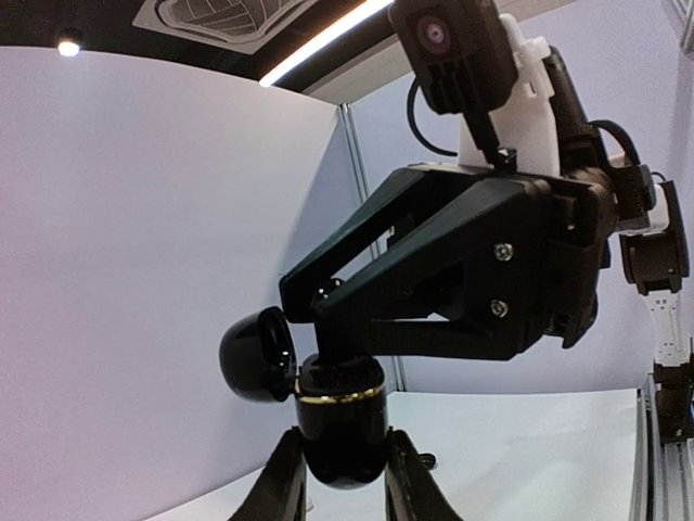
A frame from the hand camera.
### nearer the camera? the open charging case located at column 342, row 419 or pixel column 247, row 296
the open charging case located at column 342, row 419

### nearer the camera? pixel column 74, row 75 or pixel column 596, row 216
pixel column 596, row 216

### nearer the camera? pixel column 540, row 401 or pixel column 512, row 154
pixel column 512, row 154

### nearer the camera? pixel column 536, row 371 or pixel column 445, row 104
pixel column 445, row 104

